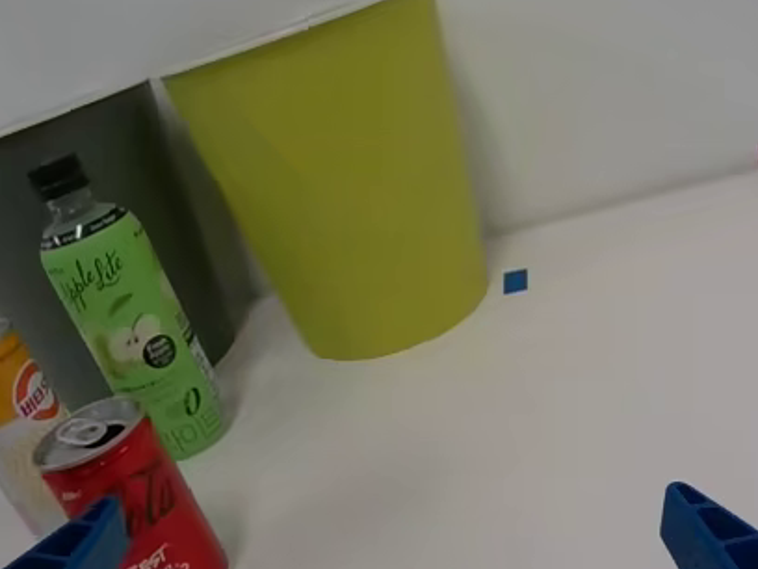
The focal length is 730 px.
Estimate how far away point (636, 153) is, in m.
0.627
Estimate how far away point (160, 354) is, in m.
0.459
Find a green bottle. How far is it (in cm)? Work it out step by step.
Position in the image: (108, 276)
Edges: (51, 162), (195, 452)
Apparent size = √((195 − 51)² + (452 − 162)²) = 324 px
Physical size ≈ 20.2 cm
Depth = focal length × physical size / apparent size = 730 × 20.2 / 324 = 45.5 cm
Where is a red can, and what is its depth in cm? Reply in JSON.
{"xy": [173, 562], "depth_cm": 33.4}
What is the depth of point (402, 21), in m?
0.446
